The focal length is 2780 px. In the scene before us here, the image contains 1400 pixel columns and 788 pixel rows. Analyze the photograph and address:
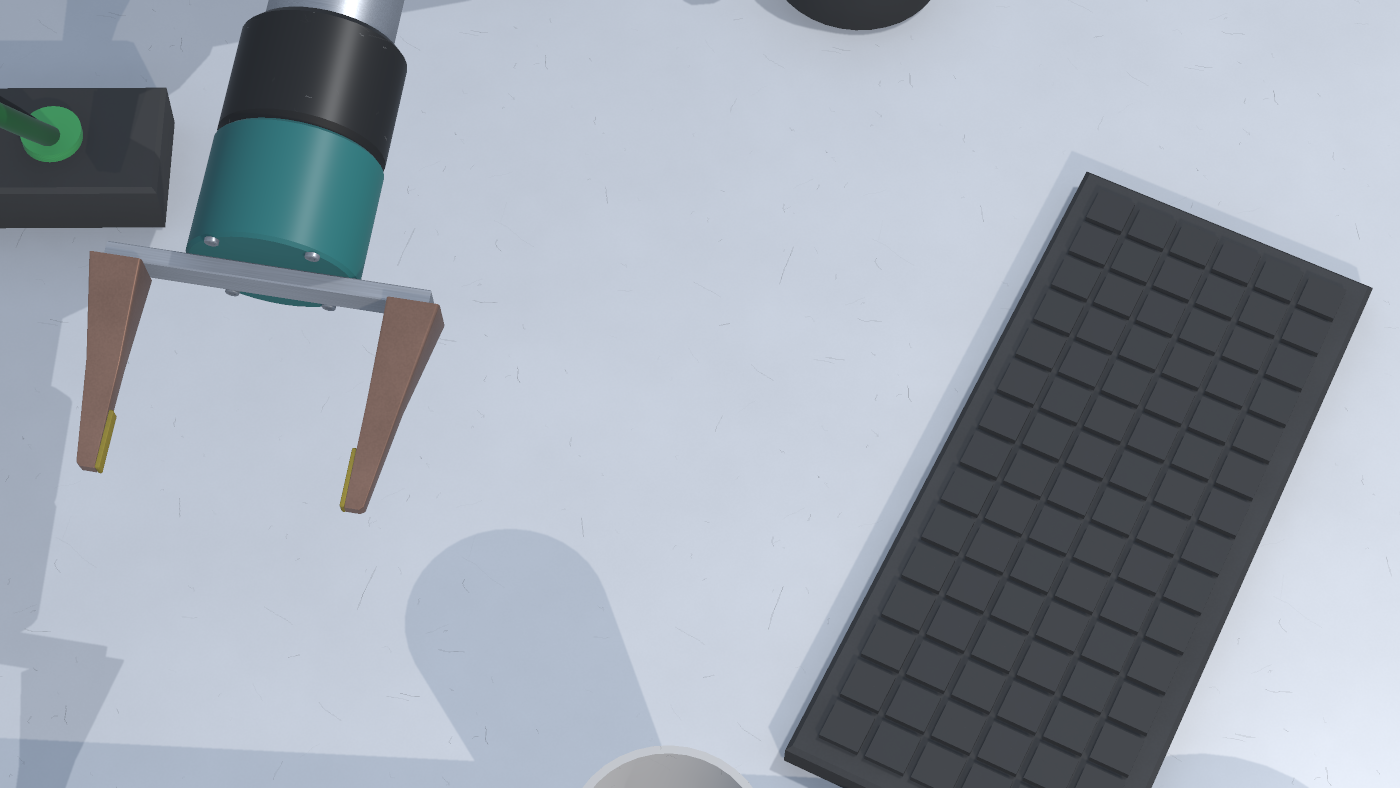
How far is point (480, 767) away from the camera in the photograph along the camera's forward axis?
1060 millimetres

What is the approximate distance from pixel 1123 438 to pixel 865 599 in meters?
0.129

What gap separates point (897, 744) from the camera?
1.051 metres

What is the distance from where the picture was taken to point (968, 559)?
109.4 centimetres

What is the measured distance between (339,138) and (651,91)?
0.316 m

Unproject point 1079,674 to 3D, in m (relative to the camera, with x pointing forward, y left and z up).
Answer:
(1.067, -0.146, -0.108)

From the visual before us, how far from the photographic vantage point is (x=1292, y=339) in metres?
1.147

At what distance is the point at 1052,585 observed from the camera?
42.91 inches

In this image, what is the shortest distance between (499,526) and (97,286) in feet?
0.783

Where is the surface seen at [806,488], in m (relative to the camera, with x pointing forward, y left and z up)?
(1.125, -0.043, -0.038)

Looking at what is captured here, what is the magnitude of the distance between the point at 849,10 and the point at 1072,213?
139 mm

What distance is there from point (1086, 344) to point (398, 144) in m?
0.309

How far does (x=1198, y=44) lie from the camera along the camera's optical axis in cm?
124.5

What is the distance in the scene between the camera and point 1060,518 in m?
1.102

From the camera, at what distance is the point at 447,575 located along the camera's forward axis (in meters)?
1.102

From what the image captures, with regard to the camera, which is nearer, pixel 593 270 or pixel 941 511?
pixel 941 511

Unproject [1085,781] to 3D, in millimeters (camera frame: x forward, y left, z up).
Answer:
(1045, -145, -146)

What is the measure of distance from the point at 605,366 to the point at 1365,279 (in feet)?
1.070

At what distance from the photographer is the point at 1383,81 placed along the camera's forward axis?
123.7cm
